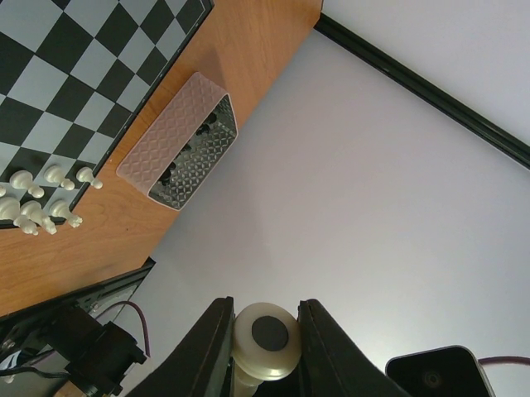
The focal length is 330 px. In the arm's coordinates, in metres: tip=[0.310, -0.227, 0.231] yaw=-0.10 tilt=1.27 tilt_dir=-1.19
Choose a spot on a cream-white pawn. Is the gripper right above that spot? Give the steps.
Cream-white pawn: pixel (21, 179)
Where the gripper would land: left of the image
Gap right in the image: about -0.050 m (as if seen from straight overhead; perspective puts the point's pixel right of the landing spot)
Gap up in the image: about -0.141 m
Image right, in the arm's axes = (cos(yaw), sin(yaw)) = (cos(-0.10), sin(-0.10)) = (0.995, -0.100)
Image up, in the arm's axes = (-sin(yaw), cos(yaw)) = (0.100, 0.995)
Move = gap right * image right + gap up * image up = -0.050 * (0.995, -0.100) + (-0.141) * (0.100, 0.995) = (-0.064, -0.135) m
Target = tip + move = (0.310, -0.227) + (-0.064, -0.135) = (0.246, -0.362) m
Length of the move = sqrt((-0.064)^2 + (-0.135)^2) = 0.149 m
Lined up (within 0.02 m)? 0.149 >= 0.02, so no
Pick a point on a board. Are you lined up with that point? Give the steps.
Board: pixel (84, 62)
Where the gripper would land: left of the image
Gap right in the image: about 0.050 m
Gap up in the image: about -0.123 m
Image right, in the arm's axes = (cos(yaw), sin(yaw)) = (cos(-0.10), sin(-0.10)) = (0.995, -0.100)
Image up, in the arm's axes = (-sin(yaw), cos(yaw)) = (0.100, 0.995)
Move = gap right * image right + gap up * image up = 0.050 * (0.995, -0.100) + (-0.123) * (0.100, 0.995) = (0.037, -0.127) m
Target = tip + move = (0.310, -0.227) + (0.037, -0.127) = (0.347, -0.354) m
Length of the move = sqrt(0.037^2 + (-0.127)^2) = 0.132 m
Lined up (within 0.02 m)? 0.132 >= 0.02, so no
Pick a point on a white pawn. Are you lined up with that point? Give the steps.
White pawn: pixel (84, 175)
Where the gripper would land: left of the image
Gap right in the image: about -0.031 m (as if seen from straight overhead; perspective puts the point's pixel right of the landing spot)
Gap up in the image: about -0.206 m
Image right, in the arm's axes = (cos(yaw), sin(yaw)) = (cos(-0.10), sin(-0.10)) = (0.995, -0.100)
Image up, in the arm's axes = (-sin(yaw), cos(yaw)) = (0.100, 0.995)
Move = gap right * image right + gap up * image up = -0.031 * (0.995, -0.100) + (-0.206) * (0.100, 0.995) = (-0.051, -0.202) m
Target = tip + move = (0.310, -0.227) + (-0.051, -0.202) = (0.259, -0.429) m
Length of the move = sqrt((-0.051)^2 + (-0.202)^2) = 0.208 m
Lined up (within 0.02 m)? 0.208 >= 0.02, so no
